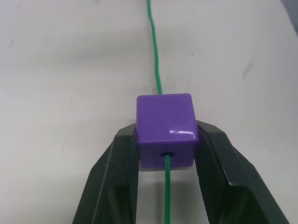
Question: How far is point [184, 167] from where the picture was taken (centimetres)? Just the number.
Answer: 9.7

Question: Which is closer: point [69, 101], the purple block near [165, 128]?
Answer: purple block near [165, 128]

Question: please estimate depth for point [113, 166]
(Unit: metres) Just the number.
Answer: 0.064

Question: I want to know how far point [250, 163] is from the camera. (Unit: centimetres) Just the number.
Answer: 6.3

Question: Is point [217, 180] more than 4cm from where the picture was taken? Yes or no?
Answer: Yes

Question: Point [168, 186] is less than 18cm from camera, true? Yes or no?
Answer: Yes

